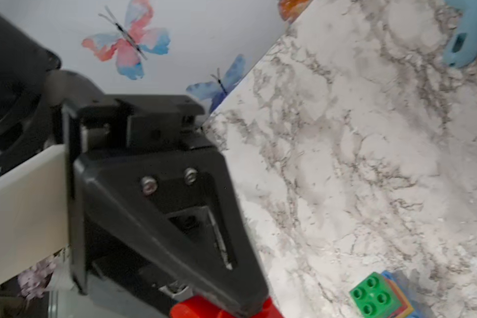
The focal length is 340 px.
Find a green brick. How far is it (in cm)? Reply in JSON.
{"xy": [374, 298], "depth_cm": 30.5}
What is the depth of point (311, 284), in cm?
43.7
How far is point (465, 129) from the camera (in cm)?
37.6
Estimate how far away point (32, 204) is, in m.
0.134
